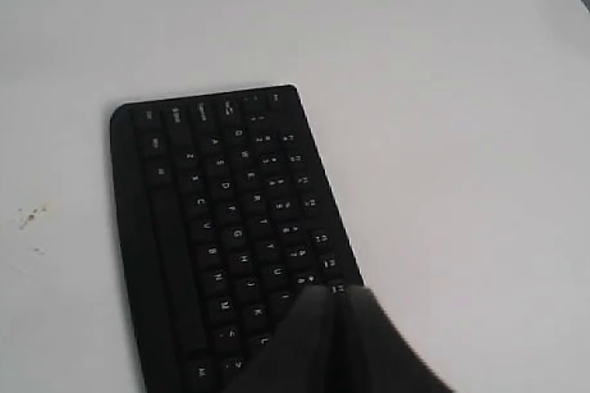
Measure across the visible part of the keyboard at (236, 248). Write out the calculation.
Physical size ≈ 14.8 cm
Opposite edges: (124, 272), (343, 227)
Size in pixels = √((343 − 124)² + (272 − 227)²) = 224 px
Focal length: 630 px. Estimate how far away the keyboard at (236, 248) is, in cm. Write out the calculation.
Depth = focal length × physical size / size in pixels = 630 × 14.8 / 224 = 41.6 cm
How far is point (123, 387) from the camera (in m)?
0.376
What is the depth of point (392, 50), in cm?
56.2
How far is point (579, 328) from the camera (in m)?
0.448
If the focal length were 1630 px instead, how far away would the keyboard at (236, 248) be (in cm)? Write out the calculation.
Depth = focal length × physical size / size in pixels = 1630 × 14.8 / 224 = 107.7 cm
